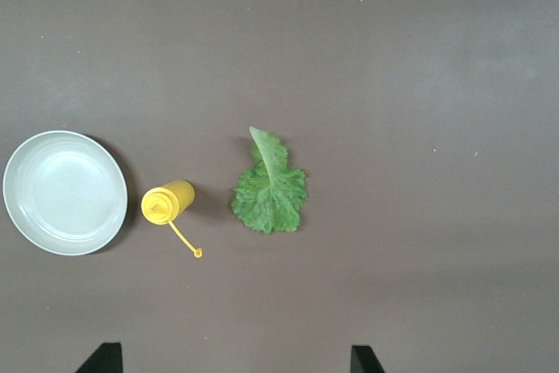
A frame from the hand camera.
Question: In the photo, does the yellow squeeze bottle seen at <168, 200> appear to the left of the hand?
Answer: yes

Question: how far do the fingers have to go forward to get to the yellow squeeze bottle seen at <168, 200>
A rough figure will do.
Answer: 13 inches

